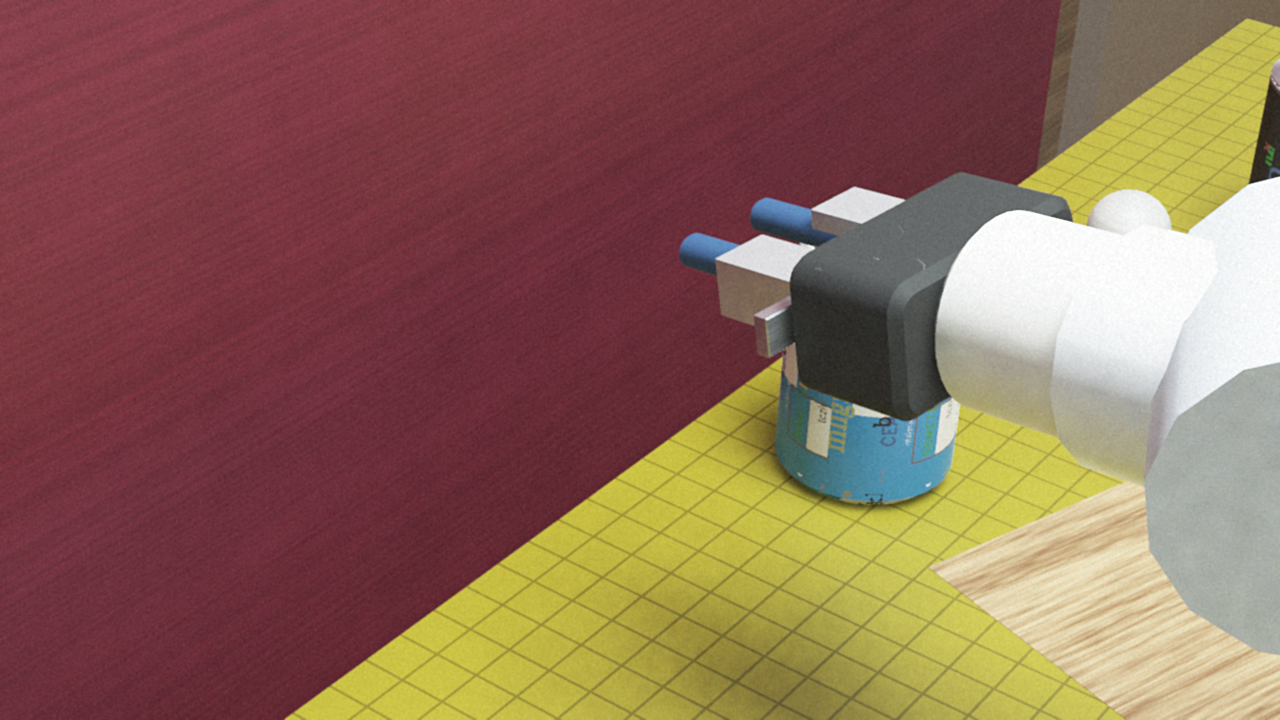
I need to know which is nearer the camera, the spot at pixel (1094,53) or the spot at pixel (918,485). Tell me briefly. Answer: Looks like the spot at pixel (918,485).
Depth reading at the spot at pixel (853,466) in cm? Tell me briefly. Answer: Maybe 94.1 cm.
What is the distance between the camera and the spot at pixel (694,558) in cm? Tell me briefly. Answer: Depth: 92.0 cm.
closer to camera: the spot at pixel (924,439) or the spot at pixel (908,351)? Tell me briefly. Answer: The closer one is the spot at pixel (908,351).
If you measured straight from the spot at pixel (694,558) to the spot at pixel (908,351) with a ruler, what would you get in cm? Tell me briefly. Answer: Straight line: 25.0 cm.
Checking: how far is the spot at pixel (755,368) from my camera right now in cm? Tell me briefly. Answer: It's roughly 134.1 cm from the lens.
